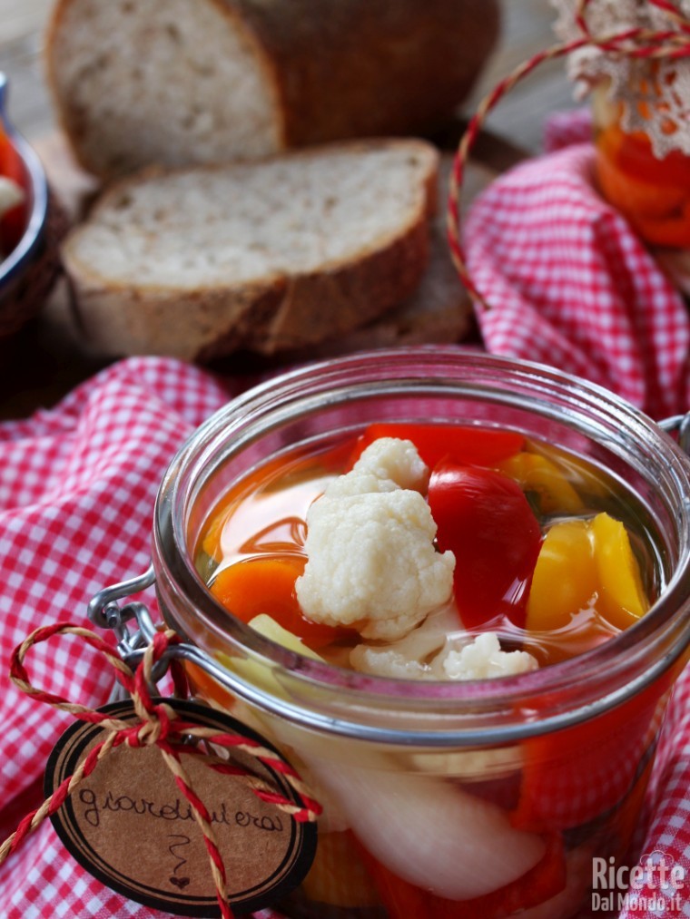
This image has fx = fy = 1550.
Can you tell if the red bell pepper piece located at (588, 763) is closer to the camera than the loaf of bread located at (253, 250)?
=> yep
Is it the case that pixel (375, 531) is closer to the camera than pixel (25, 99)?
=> yep
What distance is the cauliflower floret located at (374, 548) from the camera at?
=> 27.5 centimeters
